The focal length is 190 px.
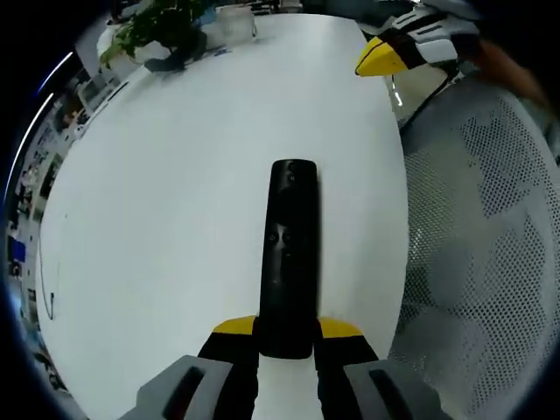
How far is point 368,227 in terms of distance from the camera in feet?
0.468

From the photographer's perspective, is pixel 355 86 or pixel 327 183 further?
pixel 355 86

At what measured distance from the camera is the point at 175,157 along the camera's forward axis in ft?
0.576

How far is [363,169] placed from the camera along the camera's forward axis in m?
0.160

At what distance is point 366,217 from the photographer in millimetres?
146

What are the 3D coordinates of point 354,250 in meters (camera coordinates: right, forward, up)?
(0.051, 0.138, -0.021)

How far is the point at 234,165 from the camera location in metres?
0.166

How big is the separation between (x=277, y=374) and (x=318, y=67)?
0.406m

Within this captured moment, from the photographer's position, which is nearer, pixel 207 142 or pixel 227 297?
pixel 227 297

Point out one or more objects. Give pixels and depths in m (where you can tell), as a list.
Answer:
- white table (166, 210): 0.155 m
- grey mesh chair (490, 255)
- long black remote control (286, 245): 0.116 m

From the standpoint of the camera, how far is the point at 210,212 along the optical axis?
0.500 ft

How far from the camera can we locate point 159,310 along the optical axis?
0.125m

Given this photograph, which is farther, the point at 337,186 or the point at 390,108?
the point at 390,108

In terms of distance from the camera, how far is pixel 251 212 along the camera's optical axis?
5.94 inches

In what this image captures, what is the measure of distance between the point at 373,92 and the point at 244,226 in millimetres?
264

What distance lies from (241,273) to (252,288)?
0.014 metres

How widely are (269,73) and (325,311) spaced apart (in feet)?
1.070

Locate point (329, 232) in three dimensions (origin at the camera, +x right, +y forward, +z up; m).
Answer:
(0.031, 0.143, -0.007)
